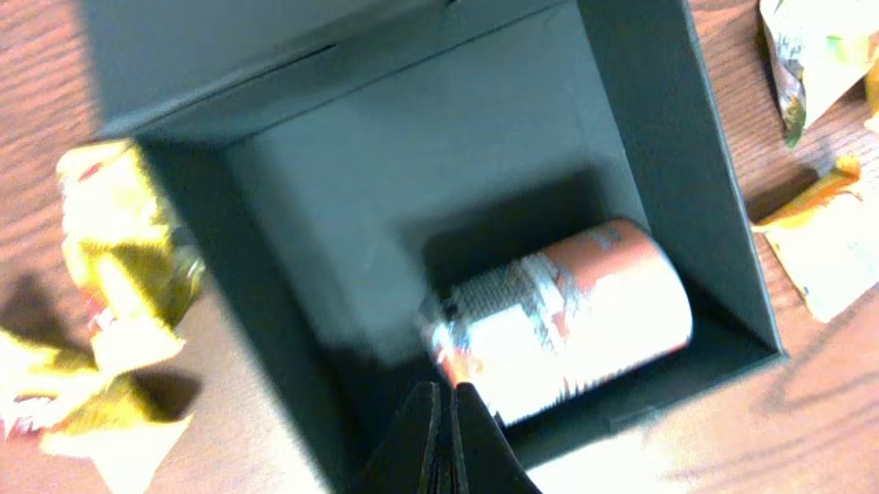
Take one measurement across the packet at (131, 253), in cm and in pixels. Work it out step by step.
Actual size ~ 10.6 cm
Endpoints: (98, 144), (164, 358)
Size in the image = sqrt((164 - 98)**2 + (358 - 144)**2) = 224 px
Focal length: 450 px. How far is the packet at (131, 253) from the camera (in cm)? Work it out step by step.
Depth = focal length * actual size / size in the image = 450 * 10.6 / 224 = 21.3 cm
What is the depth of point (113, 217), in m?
0.20
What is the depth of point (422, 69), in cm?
22.2
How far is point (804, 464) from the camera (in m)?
0.28
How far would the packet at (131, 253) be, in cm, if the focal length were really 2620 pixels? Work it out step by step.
Depth = focal length * actual size / size in the image = 2620 * 10.6 / 224 = 124.0 cm
